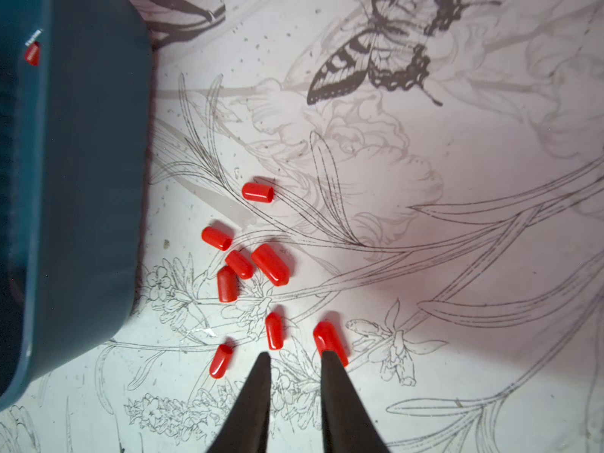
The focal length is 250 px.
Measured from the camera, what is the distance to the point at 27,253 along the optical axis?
8.26 inches

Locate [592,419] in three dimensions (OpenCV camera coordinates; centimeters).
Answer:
(11.9, 7.4, 10.9)

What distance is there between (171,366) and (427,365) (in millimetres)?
159

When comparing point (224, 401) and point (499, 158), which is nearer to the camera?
point (499, 158)

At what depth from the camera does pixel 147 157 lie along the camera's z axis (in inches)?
6.87

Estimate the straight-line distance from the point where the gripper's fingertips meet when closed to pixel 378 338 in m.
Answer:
0.06

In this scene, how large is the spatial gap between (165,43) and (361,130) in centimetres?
14.5

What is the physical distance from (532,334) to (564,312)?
0.01 meters

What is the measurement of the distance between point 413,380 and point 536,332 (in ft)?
0.18

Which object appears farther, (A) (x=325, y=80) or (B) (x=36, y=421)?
(B) (x=36, y=421)

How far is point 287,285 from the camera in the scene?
0.15 m

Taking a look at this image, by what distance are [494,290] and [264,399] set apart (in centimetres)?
10.8

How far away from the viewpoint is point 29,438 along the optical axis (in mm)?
221

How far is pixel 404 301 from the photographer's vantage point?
0.13m

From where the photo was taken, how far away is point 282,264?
0.460 feet

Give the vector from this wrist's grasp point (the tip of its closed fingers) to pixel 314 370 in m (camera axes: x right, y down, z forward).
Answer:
(0.009, 0.026, 0.047)

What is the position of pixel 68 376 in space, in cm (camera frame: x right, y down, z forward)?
(-19.0, 11.4, 20.4)

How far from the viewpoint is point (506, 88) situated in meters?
0.11

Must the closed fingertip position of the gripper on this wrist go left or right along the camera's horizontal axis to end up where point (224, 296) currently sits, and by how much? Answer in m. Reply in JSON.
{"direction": "left", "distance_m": 0.044}

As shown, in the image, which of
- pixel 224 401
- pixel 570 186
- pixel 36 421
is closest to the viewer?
pixel 570 186

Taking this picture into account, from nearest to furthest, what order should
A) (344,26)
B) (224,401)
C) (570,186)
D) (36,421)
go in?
(570,186), (344,26), (224,401), (36,421)

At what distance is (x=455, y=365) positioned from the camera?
123 millimetres

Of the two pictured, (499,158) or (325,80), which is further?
(325,80)

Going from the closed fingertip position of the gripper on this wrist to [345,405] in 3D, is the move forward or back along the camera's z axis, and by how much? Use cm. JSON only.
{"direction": "back", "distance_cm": 2.7}

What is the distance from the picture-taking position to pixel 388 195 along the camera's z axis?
129 millimetres

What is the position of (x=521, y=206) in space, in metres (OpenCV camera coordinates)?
(0.096, -0.008, 0.114)

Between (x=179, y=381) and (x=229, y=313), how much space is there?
0.06 m
